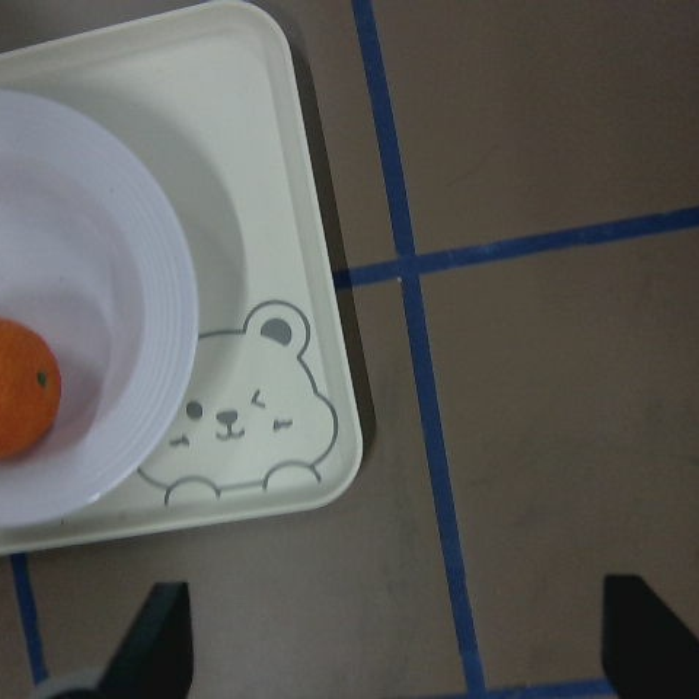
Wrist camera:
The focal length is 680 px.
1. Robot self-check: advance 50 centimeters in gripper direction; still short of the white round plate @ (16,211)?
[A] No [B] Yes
[A]
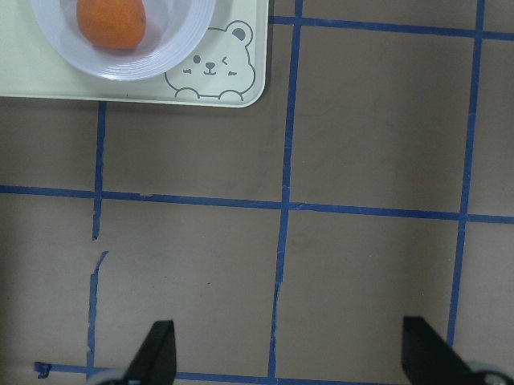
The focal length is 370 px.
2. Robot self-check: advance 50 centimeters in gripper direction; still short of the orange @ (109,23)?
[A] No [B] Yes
[A]
